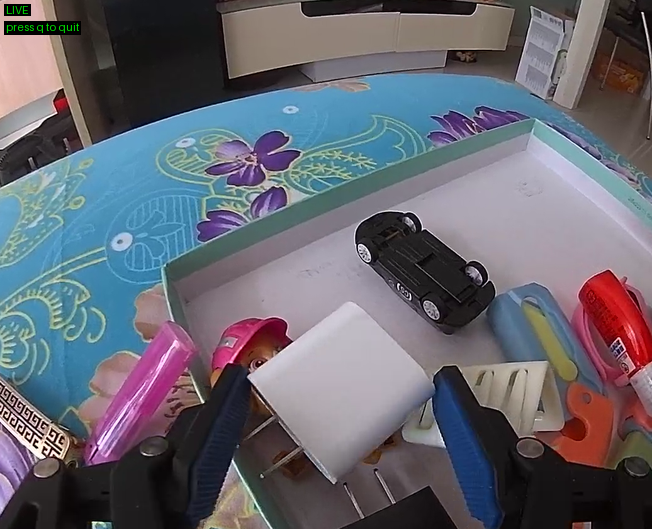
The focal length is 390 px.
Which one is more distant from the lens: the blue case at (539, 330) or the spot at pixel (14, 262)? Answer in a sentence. The spot at pixel (14, 262), it's more distant.
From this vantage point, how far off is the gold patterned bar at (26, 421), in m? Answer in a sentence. I'd say 0.135 m.
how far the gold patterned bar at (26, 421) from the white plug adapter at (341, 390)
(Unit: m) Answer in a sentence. They're about 0.159 m apart.
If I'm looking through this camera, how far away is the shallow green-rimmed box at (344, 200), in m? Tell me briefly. Depth: 0.216 m.
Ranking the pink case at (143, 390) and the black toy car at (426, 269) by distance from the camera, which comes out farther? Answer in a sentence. It would be the black toy car.
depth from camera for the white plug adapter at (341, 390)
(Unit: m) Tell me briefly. Depth: 0.105 m.
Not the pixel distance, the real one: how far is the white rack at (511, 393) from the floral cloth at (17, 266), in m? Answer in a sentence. The distance is about 0.294 m.
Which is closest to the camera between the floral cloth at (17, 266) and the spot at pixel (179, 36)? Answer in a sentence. The floral cloth at (17, 266) is closer to the camera.
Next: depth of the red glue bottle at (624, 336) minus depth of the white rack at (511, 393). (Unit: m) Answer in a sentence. The red glue bottle at (624, 336) sits 0.021 m further back.
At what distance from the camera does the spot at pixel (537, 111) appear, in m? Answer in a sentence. It's 0.347 m away.
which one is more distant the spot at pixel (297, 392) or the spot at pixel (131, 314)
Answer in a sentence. That would be the spot at pixel (131, 314).
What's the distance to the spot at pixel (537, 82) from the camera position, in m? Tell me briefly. Close to 1.398 m.
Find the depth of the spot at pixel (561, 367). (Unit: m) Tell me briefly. Looks like 0.145 m.
